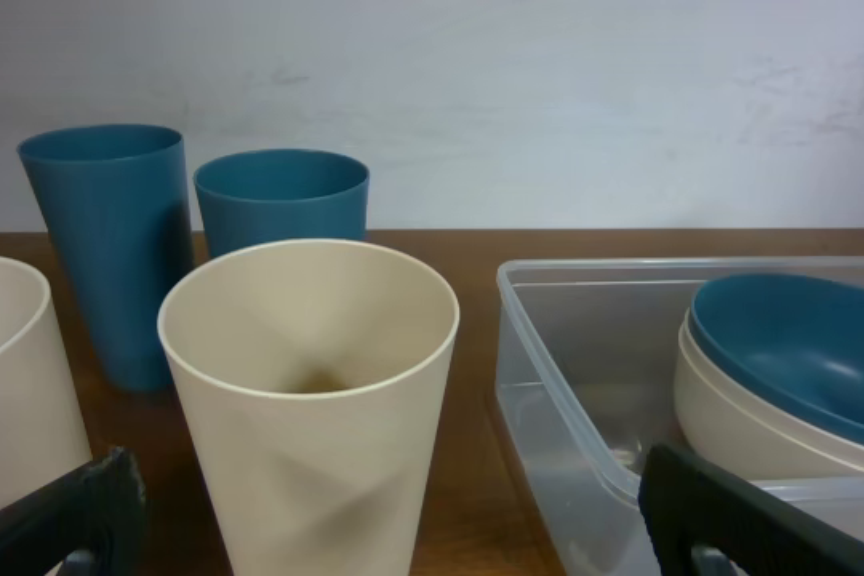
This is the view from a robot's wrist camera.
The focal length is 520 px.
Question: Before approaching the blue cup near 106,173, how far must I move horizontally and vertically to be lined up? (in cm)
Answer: 15.8 cm to the left; 0.6 cm up

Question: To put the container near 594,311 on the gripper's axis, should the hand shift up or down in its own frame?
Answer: down

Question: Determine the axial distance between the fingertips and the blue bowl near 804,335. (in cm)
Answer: 23.9 cm

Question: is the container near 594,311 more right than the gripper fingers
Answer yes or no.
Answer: yes

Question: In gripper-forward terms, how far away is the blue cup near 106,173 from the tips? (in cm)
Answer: 20.7 cm

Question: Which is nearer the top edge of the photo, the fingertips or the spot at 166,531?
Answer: the fingertips

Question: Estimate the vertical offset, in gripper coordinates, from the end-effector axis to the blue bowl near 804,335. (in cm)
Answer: 11.5 cm down

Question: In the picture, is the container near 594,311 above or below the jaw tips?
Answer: above

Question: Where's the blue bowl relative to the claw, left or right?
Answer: right

